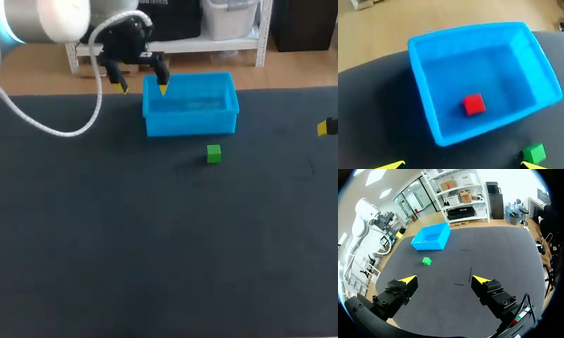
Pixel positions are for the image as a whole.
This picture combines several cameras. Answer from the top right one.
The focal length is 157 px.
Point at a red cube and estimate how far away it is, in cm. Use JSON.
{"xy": [474, 104], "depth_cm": 24.6}
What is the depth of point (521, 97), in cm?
29.6
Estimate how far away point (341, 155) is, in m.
0.223
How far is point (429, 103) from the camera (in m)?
0.199
